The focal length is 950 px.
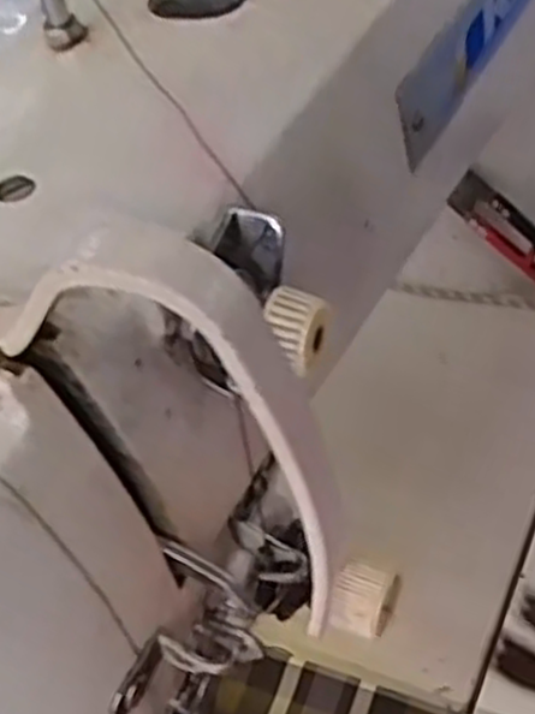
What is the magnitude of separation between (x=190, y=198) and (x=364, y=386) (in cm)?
25.1

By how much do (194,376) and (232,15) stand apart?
0.277 feet

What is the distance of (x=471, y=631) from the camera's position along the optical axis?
34.7 cm

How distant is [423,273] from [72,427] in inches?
12.81

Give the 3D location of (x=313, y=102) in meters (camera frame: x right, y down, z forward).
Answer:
(0.010, -0.053, 0.204)

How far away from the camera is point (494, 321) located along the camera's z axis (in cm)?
44.9

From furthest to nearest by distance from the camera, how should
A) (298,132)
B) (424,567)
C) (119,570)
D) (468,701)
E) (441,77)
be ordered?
(424,567)
(468,701)
(441,77)
(298,132)
(119,570)

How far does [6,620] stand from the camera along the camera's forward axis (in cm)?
14.9

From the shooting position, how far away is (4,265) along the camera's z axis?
166 mm

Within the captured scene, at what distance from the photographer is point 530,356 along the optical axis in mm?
433

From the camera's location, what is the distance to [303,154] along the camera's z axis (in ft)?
0.662

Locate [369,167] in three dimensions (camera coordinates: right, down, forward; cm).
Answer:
(2.4, -4.4, 22.5)

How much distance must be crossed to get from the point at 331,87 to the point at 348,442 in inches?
8.58

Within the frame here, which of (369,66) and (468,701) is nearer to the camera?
(369,66)

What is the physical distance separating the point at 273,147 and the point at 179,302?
0.259ft

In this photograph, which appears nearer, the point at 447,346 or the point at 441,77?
the point at 441,77

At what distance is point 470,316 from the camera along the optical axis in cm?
45.3

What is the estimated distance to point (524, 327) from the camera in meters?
0.443

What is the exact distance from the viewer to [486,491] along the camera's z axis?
0.389 m

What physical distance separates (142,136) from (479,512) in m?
0.250

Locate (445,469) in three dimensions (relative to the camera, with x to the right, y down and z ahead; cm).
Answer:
(7.6, 4.8, 40.0)

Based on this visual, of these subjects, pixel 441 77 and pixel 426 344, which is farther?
pixel 426 344

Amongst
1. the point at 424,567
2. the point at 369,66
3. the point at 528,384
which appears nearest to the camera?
the point at 369,66
